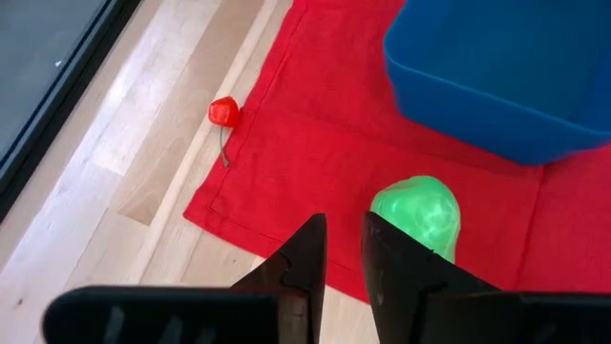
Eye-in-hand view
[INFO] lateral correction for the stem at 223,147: left
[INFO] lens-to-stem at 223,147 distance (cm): 24.6
